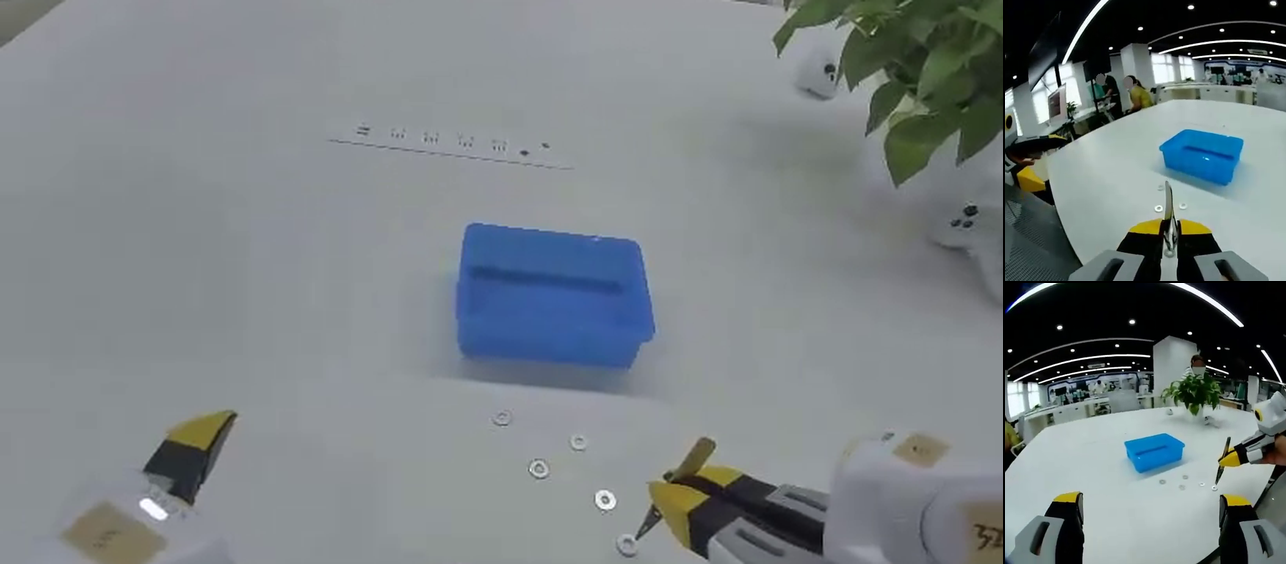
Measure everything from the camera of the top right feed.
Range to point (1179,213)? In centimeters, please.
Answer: roughly 19.2 centimeters
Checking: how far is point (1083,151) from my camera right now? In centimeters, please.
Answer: roughly 53.7 centimeters
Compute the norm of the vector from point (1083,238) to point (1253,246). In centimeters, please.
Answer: roughly 27.1 centimeters
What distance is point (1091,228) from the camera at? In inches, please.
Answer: roughly 7.8 inches
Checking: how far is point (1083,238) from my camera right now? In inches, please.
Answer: roughly 6.9 inches
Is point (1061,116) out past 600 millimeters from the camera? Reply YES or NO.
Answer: YES
